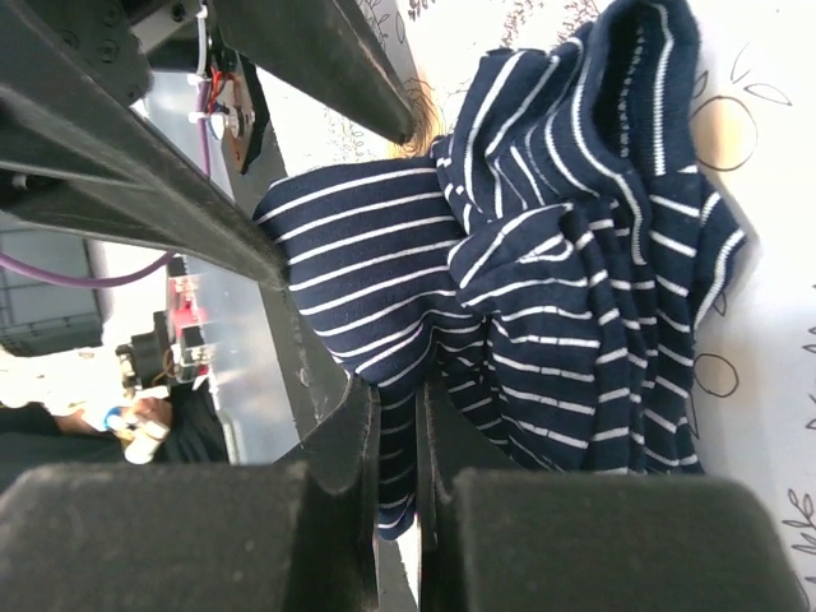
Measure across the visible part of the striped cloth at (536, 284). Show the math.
Real span ≈ 8.6 cm
Edge pixels: (340, 363), (728, 208)
Span in pixels = √((728 − 340)² + (363 − 208)²) = 418 px
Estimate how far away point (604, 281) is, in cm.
8.8
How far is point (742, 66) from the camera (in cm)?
8.0
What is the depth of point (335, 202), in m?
0.117
